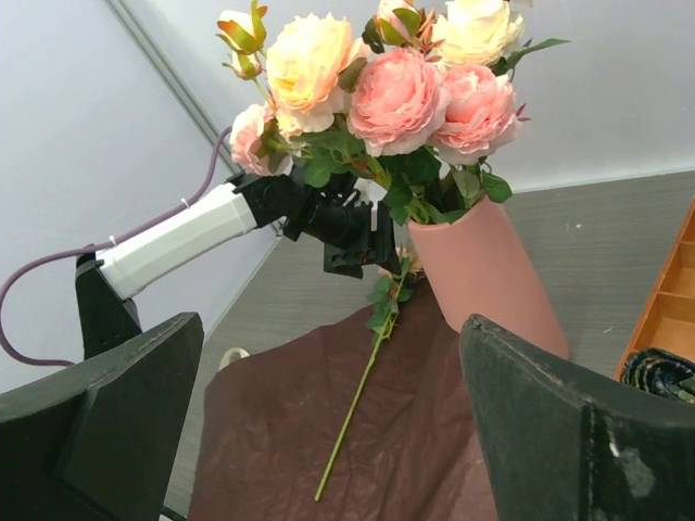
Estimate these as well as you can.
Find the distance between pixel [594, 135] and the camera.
Roughly 758 mm.
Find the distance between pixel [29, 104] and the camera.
Roughly 852 mm.
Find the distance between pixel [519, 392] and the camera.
Roughly 103 mm.
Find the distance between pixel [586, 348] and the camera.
Roughly 577 mm.
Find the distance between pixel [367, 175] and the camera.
Roughly 437 mm.
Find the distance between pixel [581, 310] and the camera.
Roughly 622 mm.
